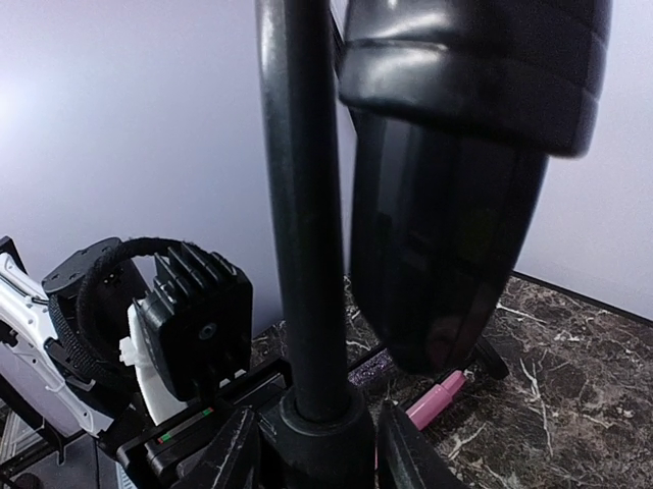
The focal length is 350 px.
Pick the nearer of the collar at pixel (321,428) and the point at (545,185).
The collar at pixel (321,428)
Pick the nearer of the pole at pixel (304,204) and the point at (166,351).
The pole at pixel (304,204)
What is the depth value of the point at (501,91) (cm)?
3.1 centimeters
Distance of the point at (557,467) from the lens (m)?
0.294 meters
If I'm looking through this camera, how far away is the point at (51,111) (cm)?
46.4 centimeters
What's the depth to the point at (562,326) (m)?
0.464 meters
